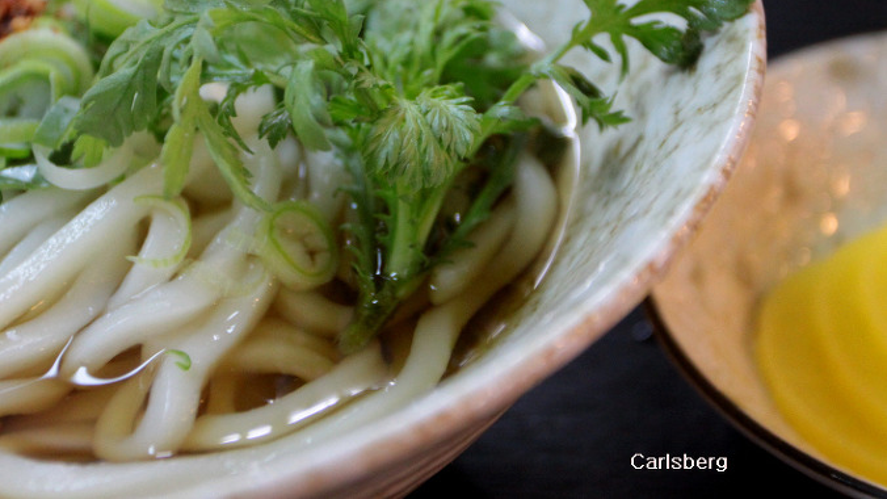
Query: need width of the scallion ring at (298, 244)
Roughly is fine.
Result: About 14 millimetres.
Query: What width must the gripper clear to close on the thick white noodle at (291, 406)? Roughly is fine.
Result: About 6 millimetres.
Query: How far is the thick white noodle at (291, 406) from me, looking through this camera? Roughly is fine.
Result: About 218 millimetres.
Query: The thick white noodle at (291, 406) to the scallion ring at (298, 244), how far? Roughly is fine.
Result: About 30 millimetres.
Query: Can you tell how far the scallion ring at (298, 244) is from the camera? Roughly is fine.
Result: About 230 millimetres.
